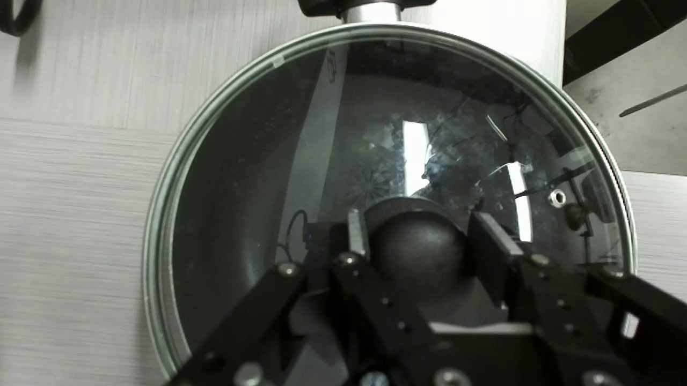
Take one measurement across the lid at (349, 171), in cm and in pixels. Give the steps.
True span ~ 21.6 cm
Edges: (164, 206), (590, 127)
Span in the image = sqrt((590 - 164)**2 + (206 - 127)**2) = 433 px
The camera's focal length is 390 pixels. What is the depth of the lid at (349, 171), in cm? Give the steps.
Distance from the camera = focal length * true span / span in the image = 390 * 21.6 / 433 = 19.5 cm
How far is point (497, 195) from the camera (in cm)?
21.0
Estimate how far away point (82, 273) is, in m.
0.31
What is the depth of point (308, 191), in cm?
20.8
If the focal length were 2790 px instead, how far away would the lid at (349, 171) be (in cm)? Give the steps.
Distance from the camera = focal length * true span / span in the image = 2790 * 21.6 / 433 = 139.2 cm
